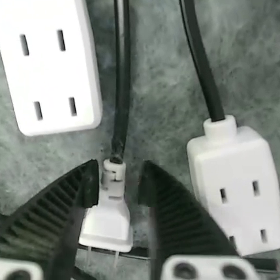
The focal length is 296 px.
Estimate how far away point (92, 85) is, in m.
0.107
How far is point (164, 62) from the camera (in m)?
0.118
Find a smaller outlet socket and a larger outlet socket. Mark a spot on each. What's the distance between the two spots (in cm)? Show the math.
Smaller outlet socket: pixel (238, 185), depth ≈ 11.5 cm
Larger outlet socket: pixel (48, 55), depth ≈ 10.4 cm
Offset across the image ≈ 8.6 cm
Depth offset = 11.5 − 10.4 = 1.1 cm
Total distance = √(offset across the image² + depth offset²) = √(8.6² + 1.1²) = 8.7 cm
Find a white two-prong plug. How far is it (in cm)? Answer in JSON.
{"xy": [105, 217], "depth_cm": 12.3}
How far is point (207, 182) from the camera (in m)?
0.115
